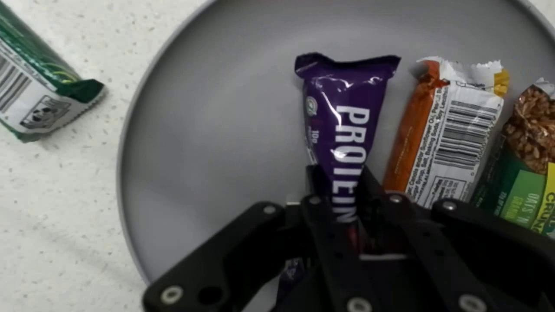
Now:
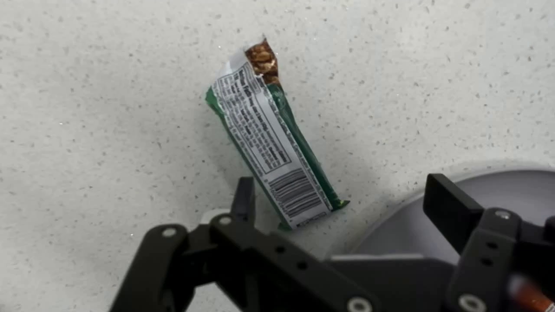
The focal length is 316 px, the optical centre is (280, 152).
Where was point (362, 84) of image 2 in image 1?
out of view
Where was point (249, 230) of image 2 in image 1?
on the gripper
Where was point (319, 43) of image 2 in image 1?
out of view
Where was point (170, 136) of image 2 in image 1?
out of view
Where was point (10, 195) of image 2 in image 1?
out of view
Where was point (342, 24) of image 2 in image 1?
out of view
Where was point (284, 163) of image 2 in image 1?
out of view
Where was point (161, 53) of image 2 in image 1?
out of view
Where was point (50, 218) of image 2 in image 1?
out of view
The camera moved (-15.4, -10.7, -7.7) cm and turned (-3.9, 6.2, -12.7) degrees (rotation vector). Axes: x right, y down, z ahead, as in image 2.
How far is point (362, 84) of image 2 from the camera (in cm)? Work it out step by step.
Same point in image 1: out of view, so can't triangulate
Estimated depth ≈ 21.0 cm
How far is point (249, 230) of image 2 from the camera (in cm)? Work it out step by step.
Same point in image 1: it moves with the camera, so can't triangulate
Estimated depth ≈ 10.4 cm
